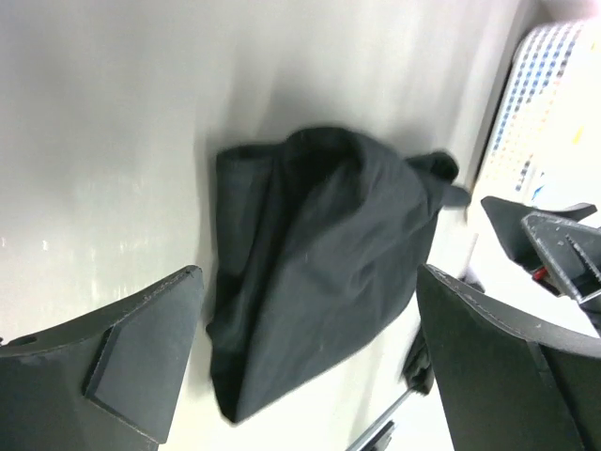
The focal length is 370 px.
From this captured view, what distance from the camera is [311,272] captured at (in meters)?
0.24

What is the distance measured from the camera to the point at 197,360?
0.26 m

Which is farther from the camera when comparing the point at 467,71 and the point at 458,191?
the point at 467,71

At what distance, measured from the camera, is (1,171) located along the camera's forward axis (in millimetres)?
139

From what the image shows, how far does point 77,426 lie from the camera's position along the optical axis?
2.82 inches

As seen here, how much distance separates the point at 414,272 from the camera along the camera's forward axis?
15.16 inches

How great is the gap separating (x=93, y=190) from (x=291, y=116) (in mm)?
127

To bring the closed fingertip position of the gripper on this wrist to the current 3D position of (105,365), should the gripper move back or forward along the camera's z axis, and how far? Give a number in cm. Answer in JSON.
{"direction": "back", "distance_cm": 6.9}

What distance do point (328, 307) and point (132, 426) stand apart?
0.676 feet

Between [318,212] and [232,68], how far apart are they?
3.55 inches

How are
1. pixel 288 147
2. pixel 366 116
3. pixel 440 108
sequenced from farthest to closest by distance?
pixel 440 108, pixel 366 116, pixel 288 147

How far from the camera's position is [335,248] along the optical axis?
0.23 m

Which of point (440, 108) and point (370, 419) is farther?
point (370, 419)

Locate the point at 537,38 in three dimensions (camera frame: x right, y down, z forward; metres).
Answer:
(0.311, -0.252, 0.486)

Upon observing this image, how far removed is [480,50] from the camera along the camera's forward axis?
1.378 feet

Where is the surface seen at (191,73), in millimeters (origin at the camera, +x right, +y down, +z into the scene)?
(-56, -75, 180)

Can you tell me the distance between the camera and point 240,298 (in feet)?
0.73

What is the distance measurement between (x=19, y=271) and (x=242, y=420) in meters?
0.17

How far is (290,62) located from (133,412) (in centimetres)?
19.9

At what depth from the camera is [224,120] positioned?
204 mm

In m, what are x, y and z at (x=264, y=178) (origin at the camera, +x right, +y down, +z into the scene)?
(-0.024, -0.027, 0.213)

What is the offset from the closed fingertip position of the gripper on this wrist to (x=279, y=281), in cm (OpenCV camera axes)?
(-1.6, 1.4, 7.1)

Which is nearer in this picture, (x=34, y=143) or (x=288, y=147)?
(x=34, y=143)

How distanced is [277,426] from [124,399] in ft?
1.11

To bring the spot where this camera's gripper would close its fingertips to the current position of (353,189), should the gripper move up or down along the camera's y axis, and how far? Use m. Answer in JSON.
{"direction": "up", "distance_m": 0.039}

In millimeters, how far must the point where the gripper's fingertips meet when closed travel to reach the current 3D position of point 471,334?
68

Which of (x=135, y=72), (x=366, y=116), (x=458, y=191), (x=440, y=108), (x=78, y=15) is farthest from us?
(x=440, y=108)
